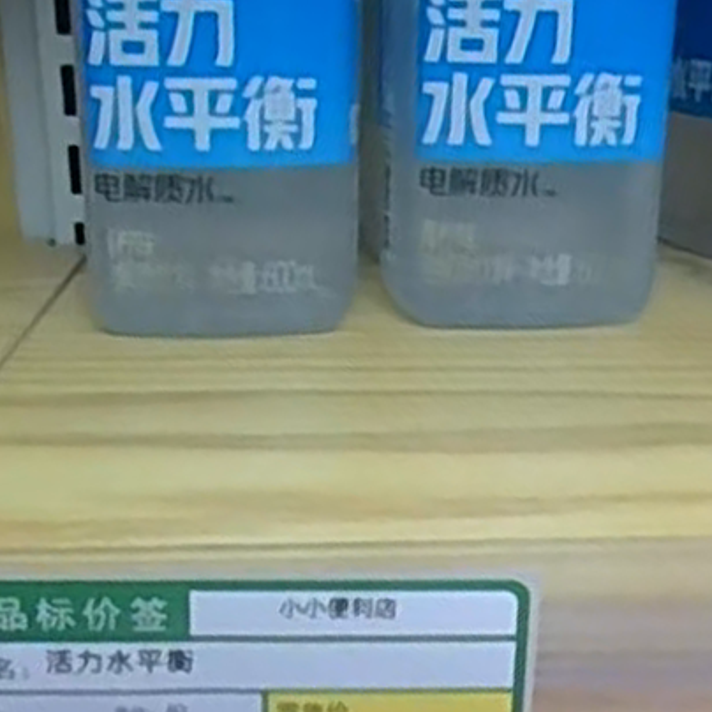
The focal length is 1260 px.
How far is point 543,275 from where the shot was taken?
0.989ft

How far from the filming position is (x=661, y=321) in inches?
12.57

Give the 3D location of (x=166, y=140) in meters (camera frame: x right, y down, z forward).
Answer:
(-0.042, -0.048, 0.284)

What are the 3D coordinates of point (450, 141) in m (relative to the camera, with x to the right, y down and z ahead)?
(0.022, -0.049, 0.292)

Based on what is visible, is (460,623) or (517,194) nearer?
(460,623)

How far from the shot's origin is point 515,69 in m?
0.287

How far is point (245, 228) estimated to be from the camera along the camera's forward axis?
291mm

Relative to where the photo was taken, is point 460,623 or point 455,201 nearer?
point 460,623

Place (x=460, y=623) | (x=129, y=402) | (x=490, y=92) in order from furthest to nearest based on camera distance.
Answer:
(x=490, y=92), (x=129, y=402), (x=460, y=623)

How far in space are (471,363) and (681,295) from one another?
0.089 metres

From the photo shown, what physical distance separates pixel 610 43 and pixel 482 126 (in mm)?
34

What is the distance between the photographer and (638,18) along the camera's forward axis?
11.38 inches

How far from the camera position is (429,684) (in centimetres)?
14.9

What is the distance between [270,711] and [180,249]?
160mm

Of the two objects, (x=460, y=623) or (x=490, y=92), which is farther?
(x=490, y=92)

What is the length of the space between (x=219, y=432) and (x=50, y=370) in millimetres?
55

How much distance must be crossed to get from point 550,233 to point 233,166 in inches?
2.98

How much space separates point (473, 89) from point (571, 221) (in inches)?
1.53

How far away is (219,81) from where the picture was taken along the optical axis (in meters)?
0.280

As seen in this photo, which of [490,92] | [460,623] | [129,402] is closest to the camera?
[460,623]

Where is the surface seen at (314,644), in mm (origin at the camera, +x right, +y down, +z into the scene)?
(-5, 34, 147)

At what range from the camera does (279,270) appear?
294 millimetres

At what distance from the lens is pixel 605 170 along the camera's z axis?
11.68 inches
